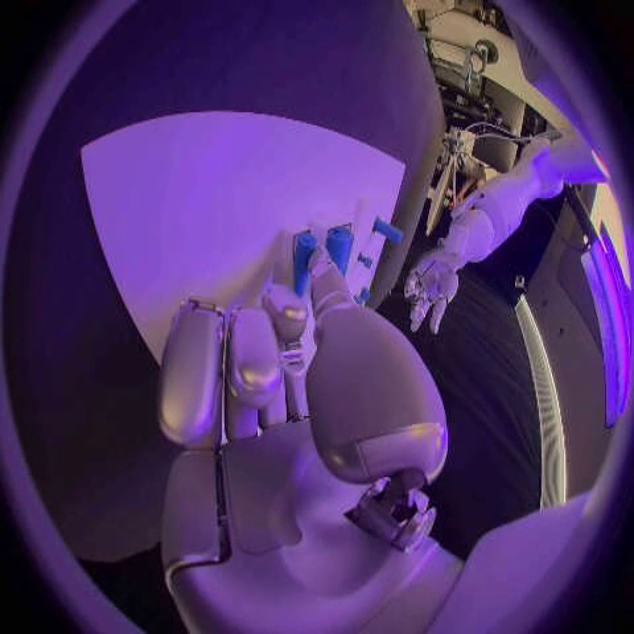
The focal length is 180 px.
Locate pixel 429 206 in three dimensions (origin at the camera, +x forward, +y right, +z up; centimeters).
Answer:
(127.6, 105.7, 78.3)

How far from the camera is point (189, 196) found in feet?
0.234

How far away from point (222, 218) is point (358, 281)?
25.4cm

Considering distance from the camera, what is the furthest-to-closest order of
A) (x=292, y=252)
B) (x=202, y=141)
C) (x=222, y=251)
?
(x=292, y=252) → (x=222, y=251) → (x=202, y=141)

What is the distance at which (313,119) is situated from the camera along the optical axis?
103mm

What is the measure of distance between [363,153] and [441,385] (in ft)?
3.654

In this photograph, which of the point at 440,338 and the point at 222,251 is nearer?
the point at 222,251

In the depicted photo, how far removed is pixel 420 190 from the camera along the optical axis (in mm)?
418

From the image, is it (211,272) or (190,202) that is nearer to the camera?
(190,202)

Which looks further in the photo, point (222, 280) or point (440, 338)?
point (440, 338)

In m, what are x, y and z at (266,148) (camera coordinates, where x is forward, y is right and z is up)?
(0.091, -0.029, 0.084)

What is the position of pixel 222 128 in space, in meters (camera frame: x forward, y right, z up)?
(0.067, -0.047, 0.079)

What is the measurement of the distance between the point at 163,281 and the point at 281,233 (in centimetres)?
9.0

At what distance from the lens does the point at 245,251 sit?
11.6cm

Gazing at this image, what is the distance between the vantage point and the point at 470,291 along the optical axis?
1.520 m

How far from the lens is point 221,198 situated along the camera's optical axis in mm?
86

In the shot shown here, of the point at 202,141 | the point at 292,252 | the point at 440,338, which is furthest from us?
the point at 440,338

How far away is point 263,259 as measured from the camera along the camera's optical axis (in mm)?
132

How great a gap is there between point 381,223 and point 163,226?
254 mm

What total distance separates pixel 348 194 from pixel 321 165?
0.174ft

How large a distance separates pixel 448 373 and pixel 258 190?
126.9cm

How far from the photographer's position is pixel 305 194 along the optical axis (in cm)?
13.3

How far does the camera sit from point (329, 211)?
6.45 inches
